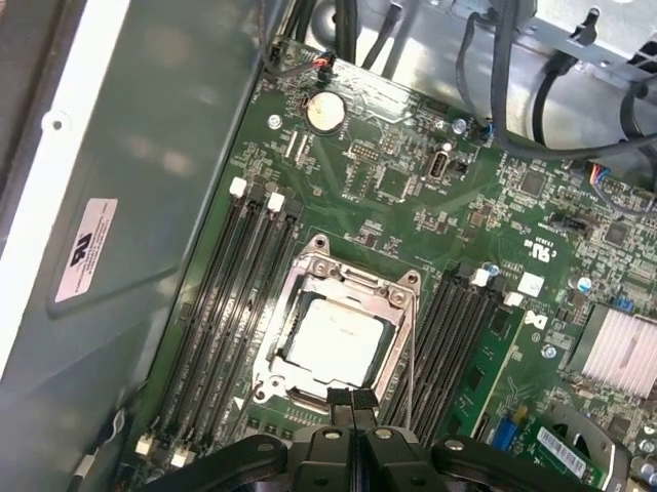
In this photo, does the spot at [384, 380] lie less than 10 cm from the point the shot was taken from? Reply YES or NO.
NO
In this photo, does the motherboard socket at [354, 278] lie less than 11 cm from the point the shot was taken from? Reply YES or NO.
NO
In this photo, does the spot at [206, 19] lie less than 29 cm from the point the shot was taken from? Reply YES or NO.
YES
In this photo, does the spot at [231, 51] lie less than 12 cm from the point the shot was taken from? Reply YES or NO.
NO
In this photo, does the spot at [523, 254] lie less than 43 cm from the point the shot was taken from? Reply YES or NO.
YES
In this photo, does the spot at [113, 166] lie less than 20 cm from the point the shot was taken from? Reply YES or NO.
YES
